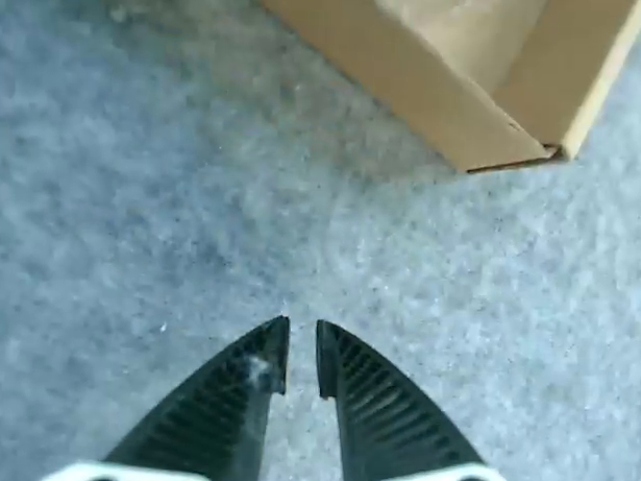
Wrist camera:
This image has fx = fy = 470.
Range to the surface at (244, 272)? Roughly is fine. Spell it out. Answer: thirteen centimetres
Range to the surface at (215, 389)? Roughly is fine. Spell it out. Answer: ten centimetres
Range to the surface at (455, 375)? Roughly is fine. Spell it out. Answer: sixteen centimetres
